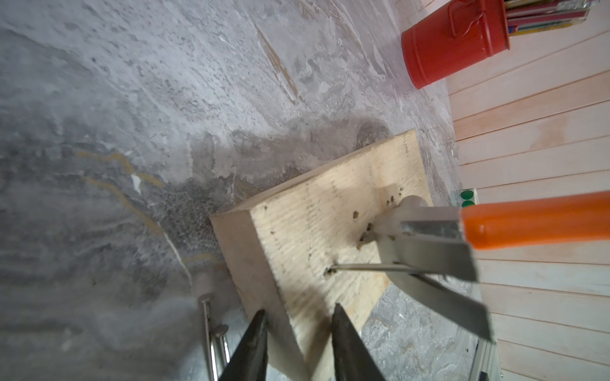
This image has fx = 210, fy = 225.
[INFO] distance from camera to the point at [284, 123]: 14.5 centimetres
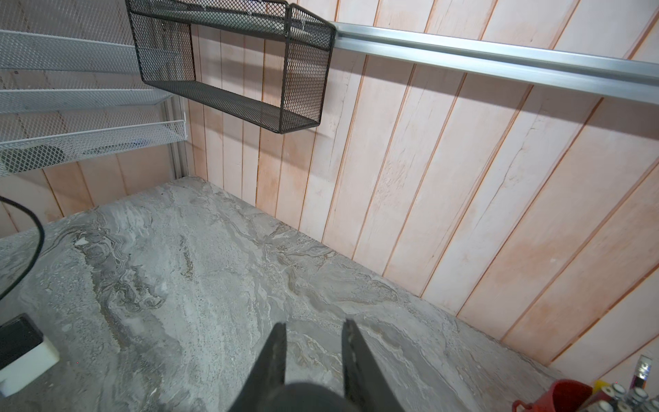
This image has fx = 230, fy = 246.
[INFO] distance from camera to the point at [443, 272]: 41.9 centimetres
